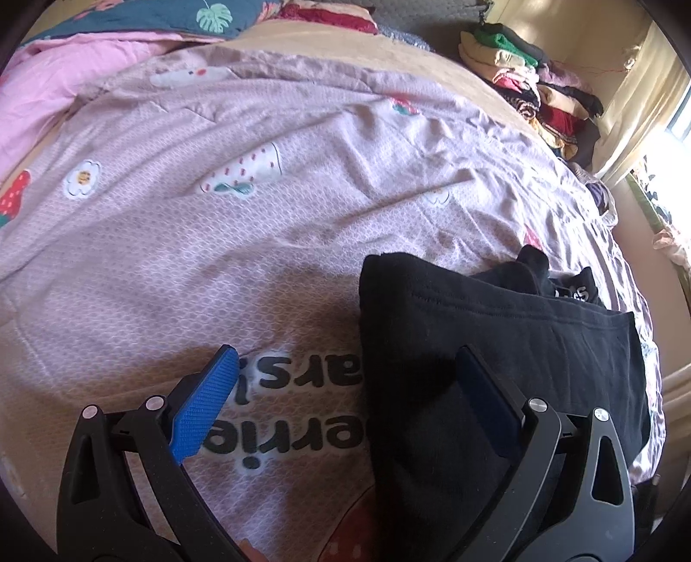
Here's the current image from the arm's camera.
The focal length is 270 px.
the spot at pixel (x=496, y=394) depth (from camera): 7 centimetres.
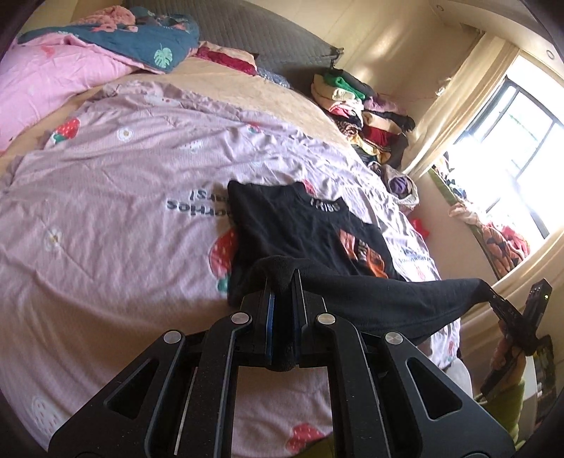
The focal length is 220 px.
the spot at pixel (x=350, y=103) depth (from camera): 152 centimetres.
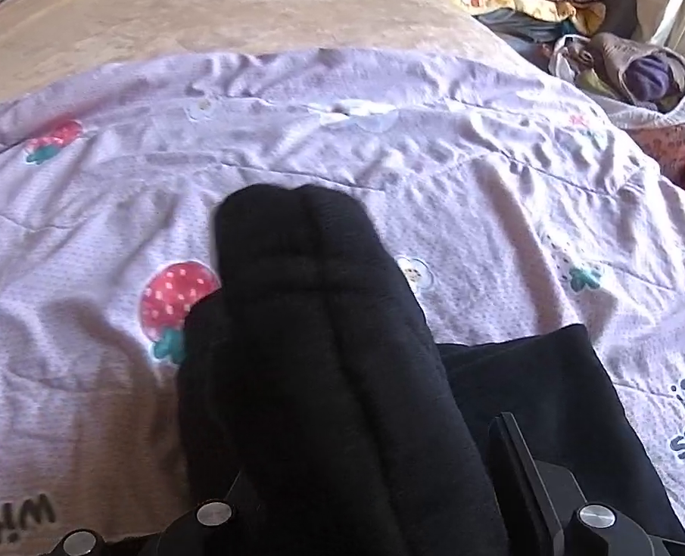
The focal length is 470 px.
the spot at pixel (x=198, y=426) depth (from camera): 21 centimetres.
